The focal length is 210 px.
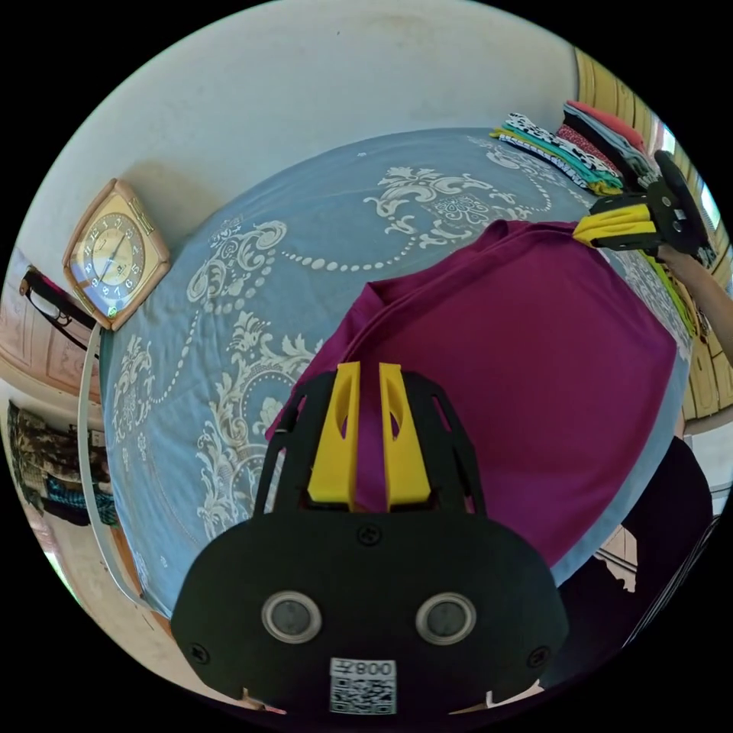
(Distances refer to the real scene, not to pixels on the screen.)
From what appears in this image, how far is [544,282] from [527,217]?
18.2 centimetres

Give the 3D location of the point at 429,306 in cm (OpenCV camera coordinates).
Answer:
(7.0, -7.5, 24.0)

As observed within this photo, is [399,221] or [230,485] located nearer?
[230,485]

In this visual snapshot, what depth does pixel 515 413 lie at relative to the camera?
190 mm

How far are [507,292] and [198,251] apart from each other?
70.6cm

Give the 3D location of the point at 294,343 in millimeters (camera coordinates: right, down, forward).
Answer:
(-100, -36, 272)

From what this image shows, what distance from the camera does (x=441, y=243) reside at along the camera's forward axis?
0.280 metres

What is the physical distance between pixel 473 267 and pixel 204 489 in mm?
491

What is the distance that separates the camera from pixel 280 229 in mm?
357

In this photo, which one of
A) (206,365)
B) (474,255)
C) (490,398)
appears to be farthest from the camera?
(206,365)

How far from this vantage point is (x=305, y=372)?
245 mm

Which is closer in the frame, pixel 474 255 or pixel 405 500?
pixel 405 500

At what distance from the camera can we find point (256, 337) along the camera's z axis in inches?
11.29

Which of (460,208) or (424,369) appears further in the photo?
(460,208)

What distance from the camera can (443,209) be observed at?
0.306 meters

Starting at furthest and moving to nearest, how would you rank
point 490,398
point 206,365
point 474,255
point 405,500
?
1. point 206,365
2. point 474,255
3. point 490,398
4. point 405,500

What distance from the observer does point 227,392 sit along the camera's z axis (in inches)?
10.58

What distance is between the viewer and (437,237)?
0.285 metres

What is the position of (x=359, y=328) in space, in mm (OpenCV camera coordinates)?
(-12, -46, 236)

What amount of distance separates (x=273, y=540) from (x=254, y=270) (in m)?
0.413

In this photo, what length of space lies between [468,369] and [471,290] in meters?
0.104

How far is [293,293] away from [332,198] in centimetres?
25.4

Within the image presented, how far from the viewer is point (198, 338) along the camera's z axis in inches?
12.38
